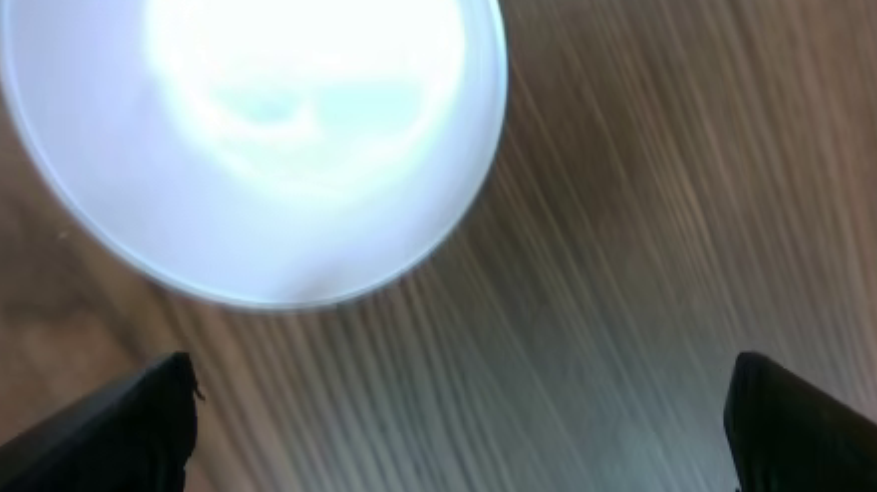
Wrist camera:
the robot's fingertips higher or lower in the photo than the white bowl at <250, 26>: Lower.
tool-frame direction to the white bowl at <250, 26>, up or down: Up.
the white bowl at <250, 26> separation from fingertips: 13.6 cm.
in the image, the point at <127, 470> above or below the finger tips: Below.
